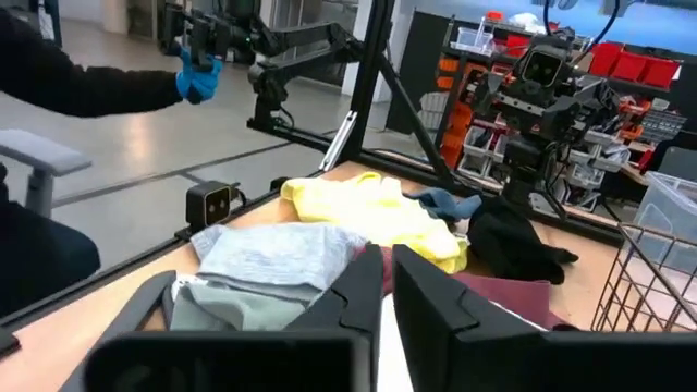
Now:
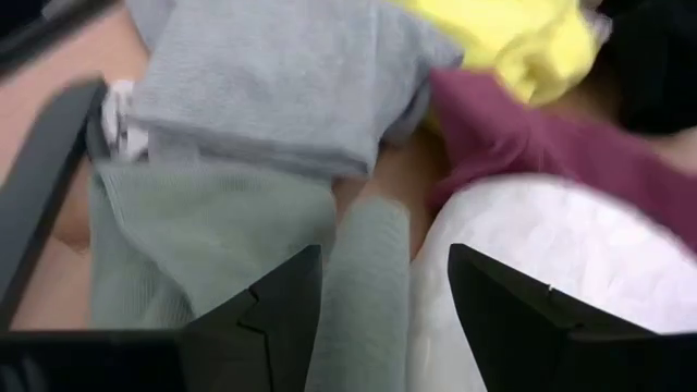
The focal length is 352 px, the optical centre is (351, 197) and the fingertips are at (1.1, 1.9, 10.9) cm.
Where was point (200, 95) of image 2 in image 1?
[234, 263]
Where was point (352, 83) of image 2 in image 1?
[312, 255]
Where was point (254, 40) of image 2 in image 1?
[262, 242]
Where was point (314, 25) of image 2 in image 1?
[293, 234]
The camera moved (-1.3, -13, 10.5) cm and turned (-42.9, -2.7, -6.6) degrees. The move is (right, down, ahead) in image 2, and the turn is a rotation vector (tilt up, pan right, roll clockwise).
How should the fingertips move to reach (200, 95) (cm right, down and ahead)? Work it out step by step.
Match in image 1: (234, 263)
Lens distortion: small
Corrected for the turn = (234, 263) rotated by (42.9, 2.7, 6.6) degrees = (244, -41)
Parallax in y = -41 − 95 = -136 px
Pixels from centre = -41 − 197 = -238 px
Depth = (focal length × move down − pixels from centre × move ahead) / parallax = (352 × (-13) − (-238) × 10.5) / (-136) = (-4576 − (-2499)) / (-136) = -2077 / (-136) = 15.3 cm
Right of the camera = (x − centre x) × depth / focal length = (200 − 351) × 15.3 / 352 = -6.6 cm
Down from the camera = (y − centre y) × depth / focal length = (95 − 197) × 15.3 / 352 = -4.4 cm
Offset = (right, down, depth) − fingertips = (-6.6, -4.4, 15.3) − (1.1, 1.9, 10.9) = (-7.7, -6.3, 4.4) cm
If I closed now, would that point be between the fingertips? no
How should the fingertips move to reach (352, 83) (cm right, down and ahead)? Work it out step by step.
Match in image 1: (312, 255)
Lens distortion: small
Corrected for the turn = (312, 255) rotated by (42.9, 2.7, 6.6) degrees = (334, -41)
Parallax in y = -41 − 83 = -124 px
Pixels from centre = -41 − 197 = -238 px
Depth = (focal length × move down − pixels from centre × move ahead) / parallax = (352 × (-13) − (-238) × 10.5) / (-124) = (-4576 − (-2499)) / (-124) = -2077 / (-124) = 16.8 cm
Right of the camera = (x − centre x) × depth / focal length = (352 − 351) × 16.8 / 352 = 0.0 cm
Down from the camera = (y − centre y) × depth / focal length = (83 − 197) × 16.8 / 352 = -5.4 cm
Offset = (right, down, depth) − fingertips = (0.0, -5.4, 16.8) − (1.1, 1.9, 10.9) = (-1.1, -7.3, 5.9) cm
If I closed now, would that point be between the fingertips? no
